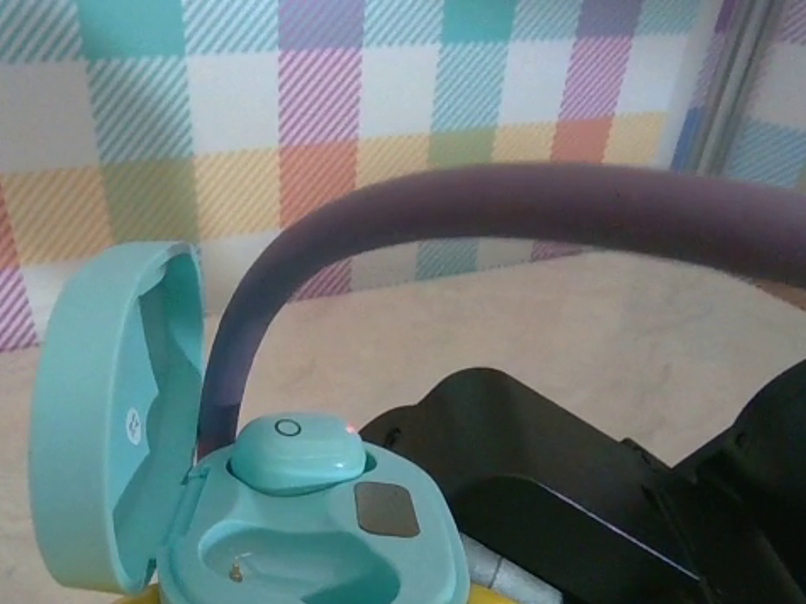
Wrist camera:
Input: In a pixel editor, which arrow, right or left, would you hold to drag a marker placed on the lid over to the seated earbud located at <284, 455>?
Output: right
Input: If someone looked at this image through the back of the sheet, on which side of the lid would they see the seated earbud located at <284, 455>, right or left?
Output: left
Input: If they were exactly equal in size, which would fill less of the frame: the lid or the seated earbud located at <284, 455>?
Output: the seated earbud
